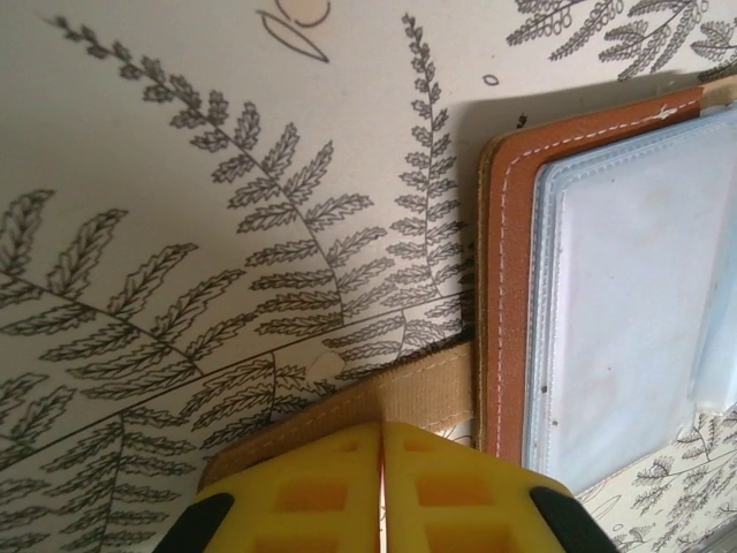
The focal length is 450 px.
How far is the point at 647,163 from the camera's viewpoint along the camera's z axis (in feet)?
0.277

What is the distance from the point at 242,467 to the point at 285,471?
15mm

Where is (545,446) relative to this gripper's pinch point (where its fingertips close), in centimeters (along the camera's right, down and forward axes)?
(3.8, 0.5, 0.9)

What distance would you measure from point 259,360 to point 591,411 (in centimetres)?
7.8

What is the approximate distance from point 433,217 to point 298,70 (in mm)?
33

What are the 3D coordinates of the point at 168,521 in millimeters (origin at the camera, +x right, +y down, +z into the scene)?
(-37, 44, 80)

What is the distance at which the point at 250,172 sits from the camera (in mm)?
63

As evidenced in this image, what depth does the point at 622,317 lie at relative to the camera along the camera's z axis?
0.317 ft

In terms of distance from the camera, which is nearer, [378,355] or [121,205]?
[121,205]

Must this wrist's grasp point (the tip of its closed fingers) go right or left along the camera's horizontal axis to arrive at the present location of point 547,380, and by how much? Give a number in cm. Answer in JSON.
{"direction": "right", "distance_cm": 3.5}

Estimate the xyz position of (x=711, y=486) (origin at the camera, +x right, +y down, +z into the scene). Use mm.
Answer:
(161, 100, 212)

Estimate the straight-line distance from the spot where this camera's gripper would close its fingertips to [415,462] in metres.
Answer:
0.023

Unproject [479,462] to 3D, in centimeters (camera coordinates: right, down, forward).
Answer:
(1.7, 2.9, 7.1)

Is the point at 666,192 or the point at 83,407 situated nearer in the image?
the point at 83,407

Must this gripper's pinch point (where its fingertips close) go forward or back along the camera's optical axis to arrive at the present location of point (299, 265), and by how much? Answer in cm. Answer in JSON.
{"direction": "back", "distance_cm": 2.2}

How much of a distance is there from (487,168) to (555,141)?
0.013 m

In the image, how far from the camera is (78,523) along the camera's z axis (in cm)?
7.2

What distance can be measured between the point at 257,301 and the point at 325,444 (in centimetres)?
2.8

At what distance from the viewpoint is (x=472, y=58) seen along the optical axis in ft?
0.235

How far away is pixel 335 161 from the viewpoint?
0.068 meters

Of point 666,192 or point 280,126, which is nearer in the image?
point 280,126

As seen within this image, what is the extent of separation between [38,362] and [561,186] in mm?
84

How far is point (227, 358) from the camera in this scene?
0.238ft

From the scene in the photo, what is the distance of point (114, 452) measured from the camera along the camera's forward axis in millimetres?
70

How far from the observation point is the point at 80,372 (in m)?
0.063
